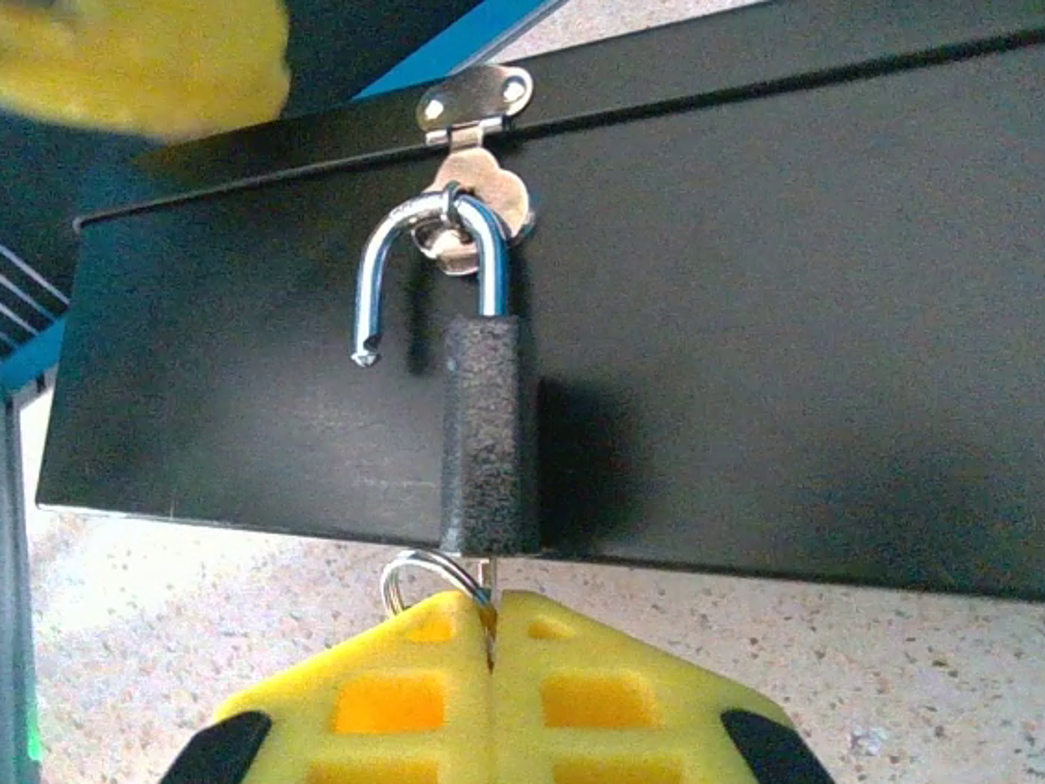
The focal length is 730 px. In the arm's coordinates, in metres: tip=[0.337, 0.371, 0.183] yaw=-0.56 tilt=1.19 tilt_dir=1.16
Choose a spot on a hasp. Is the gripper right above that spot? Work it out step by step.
Hasp: pixel (477, 97)
Where the gripper would land: (493, 632)
Error right in the image ≈ 0.009 m (measured parallel to the ground, though from here the point appears left of the landing spot)
Error up in the image ≈ 0.084 m
Image right, in the arm's axes = (cos(yaw), sin(yaw)) = (cos(-0.56), sin(-0.56)) = (0.847, -0.531)
Image up, in the arm's axes = (-sin(yaw), cos(yaw)) = (0.531, 0.847)
Move = error right × image right + error up × image up = 0.009 × (0.847, -0.531) + 0.084 × (0.531, 0.847) = (0.052, 0.066) m
Goal = tip + move = (0.337, 0.371) + (0.052, 0.066) = (0.389, 0.437) m
Length of the move = √(0.052² + 0.066²) = 0.084 m
Lined up (within 0.02 m)? 0.084 ≥ 0.02, so no
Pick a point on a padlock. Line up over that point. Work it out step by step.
Padlock: pixel (486, 430)
Where the gripper would land: (493, 632)
Error right in the image ≈ 0.007 m
Error up in the image ≈ 0.016 m
Image right, in the arm's axes = (cos(yaw), sin(yaw)) = (cos(-0.56), sin(-0.56)) = (0.847, -0.531)
Image up, in the arm's axes = (-sin(yaw), cos(yaw)) = (0.531, 0.847)
Move = error right × image right + error up × image up = 0.007 × (0.847, -0.531) + 0.016 × (0.531, 0.847) = (0.014, 0.010) m
Goal = tip + move = (0.337, 0.371) + (0.014, 0.010) = (0.351, 0.381) m
Length of the move = √(0.014² + 0.010²) = 0.017 m
Lined up before the move (within 0.02 m)? 0.017 < 0.02, so yes
